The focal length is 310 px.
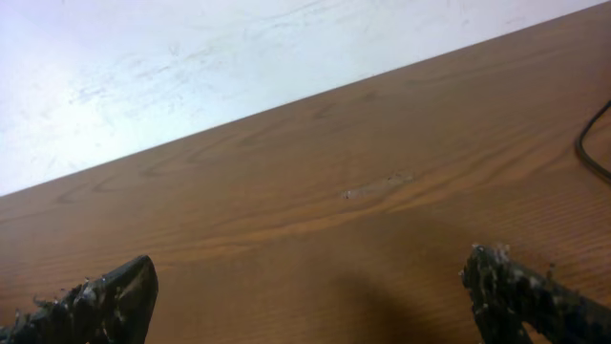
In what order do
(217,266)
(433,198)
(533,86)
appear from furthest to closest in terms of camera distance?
(533,86), (217,266), (433,198)

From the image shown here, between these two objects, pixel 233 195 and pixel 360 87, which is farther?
pixel 360 87

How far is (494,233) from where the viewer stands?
26.4cm

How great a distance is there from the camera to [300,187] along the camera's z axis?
1.300 feet

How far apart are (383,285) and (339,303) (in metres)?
0.040

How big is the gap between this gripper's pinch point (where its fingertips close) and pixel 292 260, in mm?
222

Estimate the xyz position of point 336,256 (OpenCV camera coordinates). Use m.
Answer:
(0.033, 0.082, 0.297)

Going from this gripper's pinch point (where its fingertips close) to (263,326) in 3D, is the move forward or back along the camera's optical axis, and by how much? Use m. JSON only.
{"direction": "forward", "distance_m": 0.169}

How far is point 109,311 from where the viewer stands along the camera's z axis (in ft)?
0.247

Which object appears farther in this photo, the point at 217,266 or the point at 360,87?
the point at 360,87

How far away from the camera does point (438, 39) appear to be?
21.78 inches

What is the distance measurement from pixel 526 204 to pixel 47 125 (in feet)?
2.665

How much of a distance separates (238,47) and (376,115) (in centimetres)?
27.5

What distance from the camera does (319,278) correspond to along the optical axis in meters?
0.284

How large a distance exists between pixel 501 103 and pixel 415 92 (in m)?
0.126

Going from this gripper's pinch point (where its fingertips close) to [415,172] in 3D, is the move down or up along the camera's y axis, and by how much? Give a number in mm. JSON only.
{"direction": "up", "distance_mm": 33}

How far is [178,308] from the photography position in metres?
0.308

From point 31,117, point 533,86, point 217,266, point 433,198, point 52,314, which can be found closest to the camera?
point 52,314

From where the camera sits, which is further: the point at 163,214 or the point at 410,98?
the point at 410,98

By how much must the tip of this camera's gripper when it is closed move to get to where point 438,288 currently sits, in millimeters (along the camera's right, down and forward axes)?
(108, 58, 149)

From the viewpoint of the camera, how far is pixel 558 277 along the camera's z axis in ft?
0.729

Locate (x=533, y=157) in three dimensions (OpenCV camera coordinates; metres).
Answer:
(0.238, -0.014, 0.316)

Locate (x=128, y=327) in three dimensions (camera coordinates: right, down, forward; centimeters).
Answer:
(-4.8, 4.3, 8.5)

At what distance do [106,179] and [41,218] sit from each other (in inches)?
4.85

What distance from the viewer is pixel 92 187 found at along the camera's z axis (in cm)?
59.4

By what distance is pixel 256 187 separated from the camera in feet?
1.396

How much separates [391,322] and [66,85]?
679 millimetres
